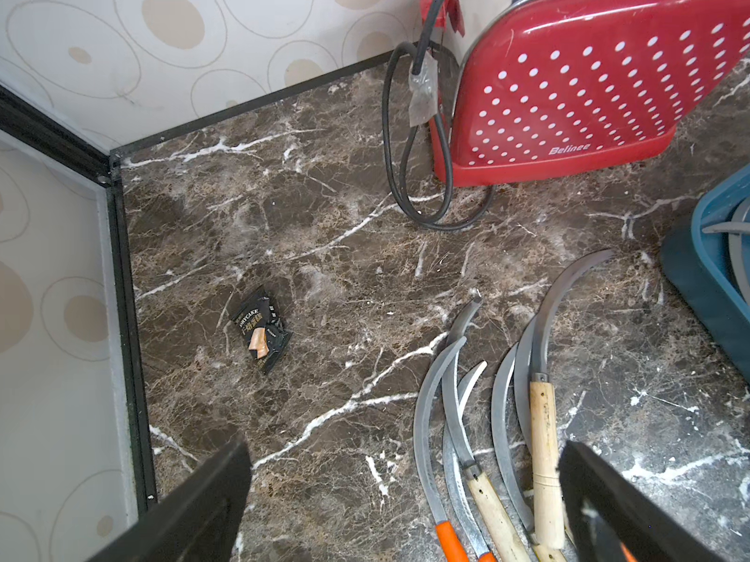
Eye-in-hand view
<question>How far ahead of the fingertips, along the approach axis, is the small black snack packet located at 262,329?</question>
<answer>22.2 cm</answer>
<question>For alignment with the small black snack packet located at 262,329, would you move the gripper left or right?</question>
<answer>left</answer>
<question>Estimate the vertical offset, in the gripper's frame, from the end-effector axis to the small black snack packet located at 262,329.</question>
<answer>down by 11.1 cm</answer>
